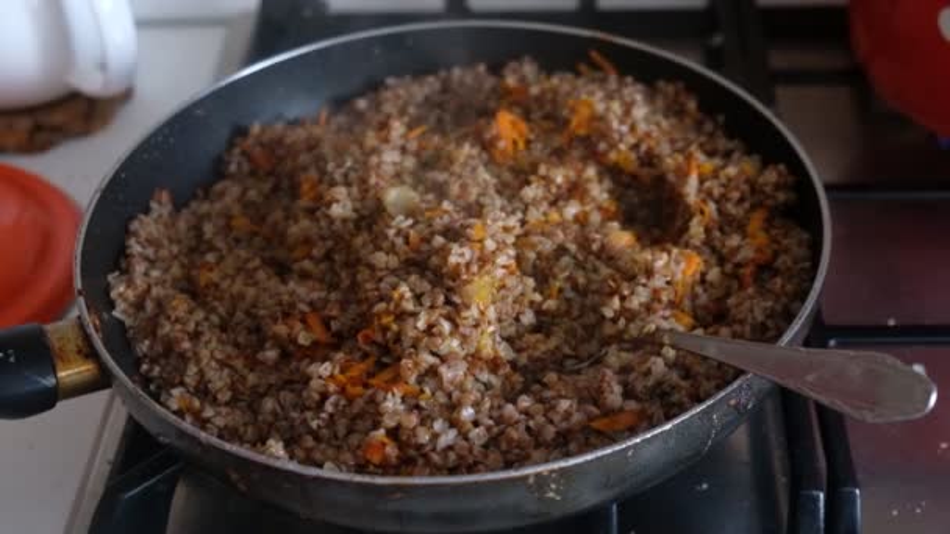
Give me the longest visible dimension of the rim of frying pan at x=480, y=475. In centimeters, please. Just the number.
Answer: 26.2
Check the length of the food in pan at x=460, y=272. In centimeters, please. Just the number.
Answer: 26.9
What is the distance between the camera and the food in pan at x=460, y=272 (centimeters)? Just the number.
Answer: 63.7
